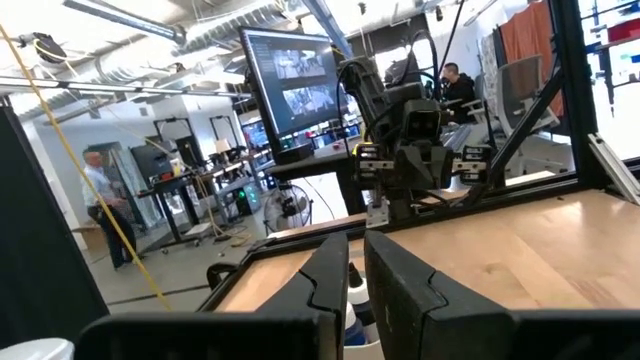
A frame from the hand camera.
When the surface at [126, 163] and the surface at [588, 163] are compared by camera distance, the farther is the surface at [126, 163].
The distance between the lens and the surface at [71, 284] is 1.94 m.
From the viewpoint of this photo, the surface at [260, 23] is 3.99 m away.
